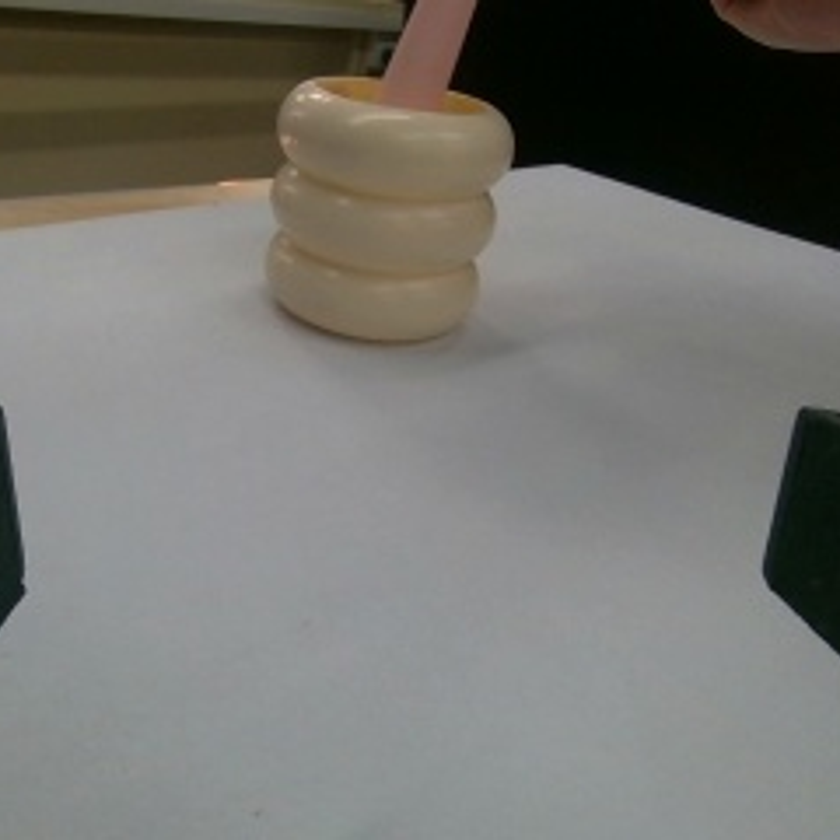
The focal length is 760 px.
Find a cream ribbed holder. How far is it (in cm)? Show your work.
Location: (379, 201)
Edge pixels: (362, 338), (400, 111)
Apparent size = √((400 - 362)² + (338 - 111)²) = 230 px
Physical size ≈ 9.5 cm
Distance from the camera = focal length · physical size / apparent size = 760 · 9.5 / 230 = 31.4 cm
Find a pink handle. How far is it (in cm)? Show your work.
Location: (418, 78)
Edge pixels: (401, 43), (454, 60)
Apparent size = √((454 - 401)² + (60 - 43)²) = 56 px
Physical size ≈ 2.4 cm
Distance from the camera = focal length · physical size / apparent size = 760 · 2.4 / 56 = 32.6 cm
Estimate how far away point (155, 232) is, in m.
0.44
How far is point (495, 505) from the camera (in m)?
0.25
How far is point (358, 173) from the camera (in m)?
0.30
